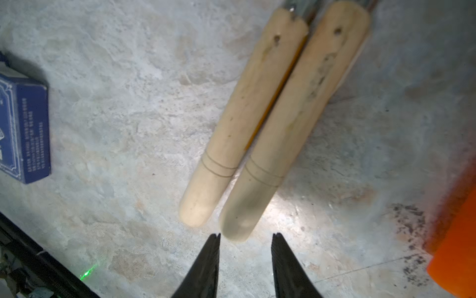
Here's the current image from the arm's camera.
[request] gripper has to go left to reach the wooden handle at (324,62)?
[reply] No
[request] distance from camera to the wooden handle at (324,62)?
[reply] 7.5 centimetres, roughly.
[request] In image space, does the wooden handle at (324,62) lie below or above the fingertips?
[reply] The wooden handle at (324,62) appears above the fingertips in the photo.
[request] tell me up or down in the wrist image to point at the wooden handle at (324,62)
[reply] I'd say up.
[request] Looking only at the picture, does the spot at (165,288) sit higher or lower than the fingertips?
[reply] The spot at (165,288) is lower in the picture.
